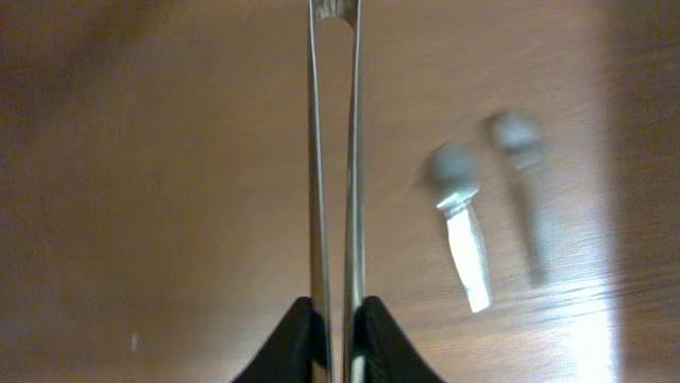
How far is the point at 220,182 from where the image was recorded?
0.276 meters

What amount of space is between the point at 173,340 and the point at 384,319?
0.286 metres

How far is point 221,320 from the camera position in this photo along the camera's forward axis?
29.0 cm

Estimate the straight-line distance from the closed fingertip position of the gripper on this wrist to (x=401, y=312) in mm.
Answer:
200

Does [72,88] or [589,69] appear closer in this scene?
[589,69]

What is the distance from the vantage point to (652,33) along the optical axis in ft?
0.790

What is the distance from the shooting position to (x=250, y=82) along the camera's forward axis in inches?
10.42

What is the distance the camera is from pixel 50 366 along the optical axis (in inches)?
12.11

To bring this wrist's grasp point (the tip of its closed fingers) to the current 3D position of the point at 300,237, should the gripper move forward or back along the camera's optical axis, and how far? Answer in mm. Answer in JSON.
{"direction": "forward", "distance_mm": 181}

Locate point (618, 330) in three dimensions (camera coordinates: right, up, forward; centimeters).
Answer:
(21.8, -10.8, 26.8)

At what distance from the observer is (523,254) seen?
266 millimetres

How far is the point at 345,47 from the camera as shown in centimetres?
25.7

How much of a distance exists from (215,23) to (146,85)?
7.3 cm

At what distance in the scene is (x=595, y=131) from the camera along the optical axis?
9.90 inches

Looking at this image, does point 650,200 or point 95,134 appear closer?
point 650,200

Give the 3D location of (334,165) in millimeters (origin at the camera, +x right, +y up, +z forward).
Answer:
(-5, 21, 268)

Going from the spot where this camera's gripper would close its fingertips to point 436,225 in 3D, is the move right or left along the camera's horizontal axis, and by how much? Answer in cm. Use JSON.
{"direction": "right", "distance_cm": 7.5}

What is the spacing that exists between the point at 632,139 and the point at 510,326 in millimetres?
167

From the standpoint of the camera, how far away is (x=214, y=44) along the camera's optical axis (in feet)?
0.863

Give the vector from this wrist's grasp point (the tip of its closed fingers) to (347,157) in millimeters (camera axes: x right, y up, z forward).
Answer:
(6, 60, 170)

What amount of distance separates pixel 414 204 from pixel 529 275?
0.346 ft

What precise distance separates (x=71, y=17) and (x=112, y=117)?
0.082m

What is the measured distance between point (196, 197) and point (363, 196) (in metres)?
0.136

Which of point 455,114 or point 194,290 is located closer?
point 455,114

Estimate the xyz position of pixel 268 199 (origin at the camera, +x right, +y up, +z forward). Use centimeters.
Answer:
(-5.8, -0.5, 27.5)
